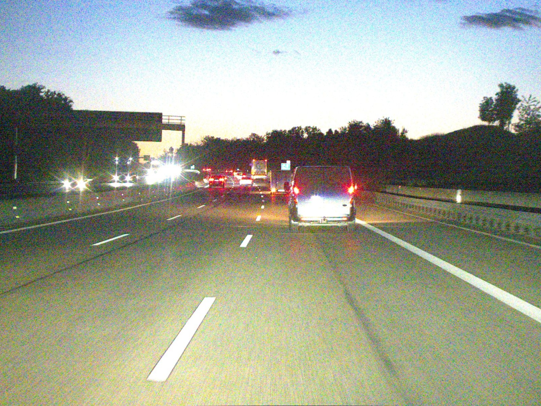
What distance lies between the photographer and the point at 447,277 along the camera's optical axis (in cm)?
1851

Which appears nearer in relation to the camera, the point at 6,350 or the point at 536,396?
the point at 536,396

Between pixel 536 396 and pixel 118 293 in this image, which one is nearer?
pixel 536 396

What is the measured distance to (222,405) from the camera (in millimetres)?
7980

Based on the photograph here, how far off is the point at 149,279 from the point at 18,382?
30.1 ft

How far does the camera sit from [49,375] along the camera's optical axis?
9.27 meters

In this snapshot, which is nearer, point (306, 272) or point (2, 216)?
point (306, 272)

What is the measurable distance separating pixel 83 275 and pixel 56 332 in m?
6.82

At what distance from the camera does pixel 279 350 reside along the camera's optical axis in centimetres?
1081

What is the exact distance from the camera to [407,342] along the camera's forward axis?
11124 mm

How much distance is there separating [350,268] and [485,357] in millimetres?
10363

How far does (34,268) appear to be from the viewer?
20.0 m

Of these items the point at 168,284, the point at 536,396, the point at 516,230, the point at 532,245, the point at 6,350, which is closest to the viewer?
the point at 536,396

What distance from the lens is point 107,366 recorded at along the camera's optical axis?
9.74 metres

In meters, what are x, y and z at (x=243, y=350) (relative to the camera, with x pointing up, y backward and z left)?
(-1.35, -10.69, 0.25)

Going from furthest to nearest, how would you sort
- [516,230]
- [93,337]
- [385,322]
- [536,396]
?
[516,230]
[385,322]
[93,337]
[536,396]

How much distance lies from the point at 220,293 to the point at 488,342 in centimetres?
565

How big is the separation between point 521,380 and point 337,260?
1362cm

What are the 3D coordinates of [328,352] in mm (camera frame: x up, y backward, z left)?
(-1355, -10553, -531)

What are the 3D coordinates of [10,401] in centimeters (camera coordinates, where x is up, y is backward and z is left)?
(-139, -821, 183)

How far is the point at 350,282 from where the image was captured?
17687mm

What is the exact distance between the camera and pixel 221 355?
10.4 meters

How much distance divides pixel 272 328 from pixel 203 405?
4169mm
